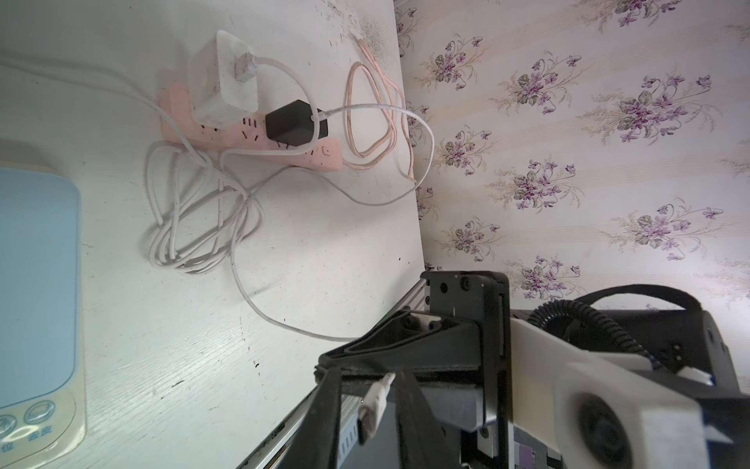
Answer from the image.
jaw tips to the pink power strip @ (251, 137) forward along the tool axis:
23.2 centimetres.
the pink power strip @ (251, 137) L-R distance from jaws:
Left 12.7 centimetres.
